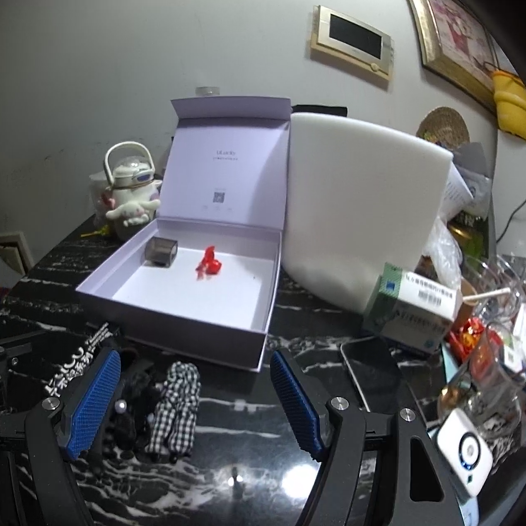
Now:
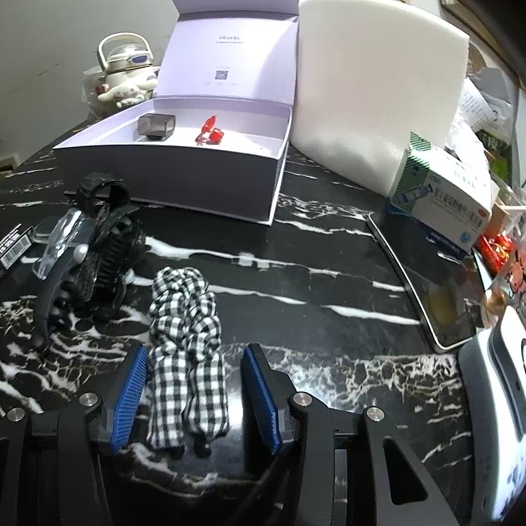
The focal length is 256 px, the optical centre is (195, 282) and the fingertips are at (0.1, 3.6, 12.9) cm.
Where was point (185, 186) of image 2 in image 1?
[192, 343]
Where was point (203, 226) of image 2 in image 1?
[207, 376]
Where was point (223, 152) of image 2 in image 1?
[220, 326]
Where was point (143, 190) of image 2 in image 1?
[156, 339]
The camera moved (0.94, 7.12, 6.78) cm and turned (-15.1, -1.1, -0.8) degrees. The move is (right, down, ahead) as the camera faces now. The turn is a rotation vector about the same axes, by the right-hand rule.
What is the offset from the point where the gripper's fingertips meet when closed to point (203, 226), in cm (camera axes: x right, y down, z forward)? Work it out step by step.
Same point in image 1: (207, 376)
Lens distortion: too large to triangulate
Depth by eye ~ 19.8 cm
Right of the camera = (x - centre x) * depth / focal length = (203 - 195) * 19.8 / 256 = 0.6 cm
Down from the camera = (y - centre y) * depth / focal length = (226 - 282) * 19.8 / 256 = -4.3 cm
Offset = (right, down, depth) - fingertips = (0.6, -4.3, 19.8) - (0.1, 3.6, 12.9) = (0.5, -7.9, 6.9) cm
Would the fingertips close on that exact spot? no
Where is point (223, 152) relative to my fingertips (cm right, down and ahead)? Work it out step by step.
Same point in image 1: (220, 326)
Lens distortion: too large to triangulate
Depth by eye ~ 16.4 cm
Right of the camera ~ 2.0 cm
Down from the camera ~ -9.2 cm
Offset = (right, down, depth) - fingertips = (2.0, -9.2, 16.4) - (0.1, 3.6, 12.9) = (1.9, -12.8, 3.5) cm
Would the fingertips close on that exact spot? no
